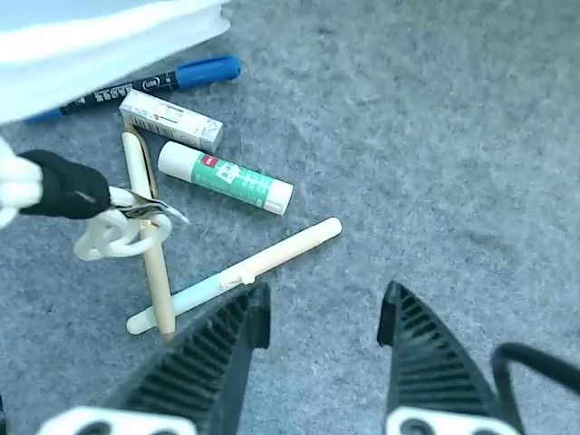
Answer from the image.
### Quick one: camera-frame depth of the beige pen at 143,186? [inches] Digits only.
10.1

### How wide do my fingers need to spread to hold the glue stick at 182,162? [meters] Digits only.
0.019

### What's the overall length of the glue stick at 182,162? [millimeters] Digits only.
84

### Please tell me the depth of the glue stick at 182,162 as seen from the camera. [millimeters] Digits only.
249

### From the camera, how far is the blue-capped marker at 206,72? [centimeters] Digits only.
26.1

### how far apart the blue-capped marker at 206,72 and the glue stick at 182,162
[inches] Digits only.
2.4

